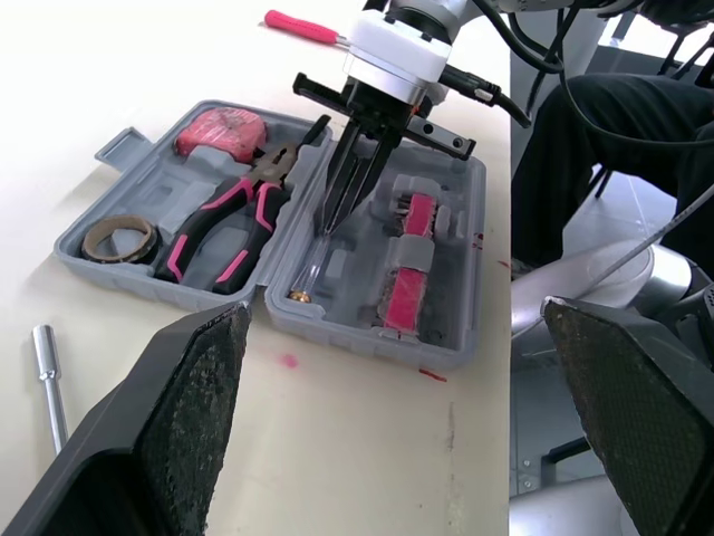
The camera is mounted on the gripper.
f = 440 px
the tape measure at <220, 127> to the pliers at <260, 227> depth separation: 6 cm
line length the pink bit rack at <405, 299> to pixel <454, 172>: 14 cm
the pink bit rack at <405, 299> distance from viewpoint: 25 cm
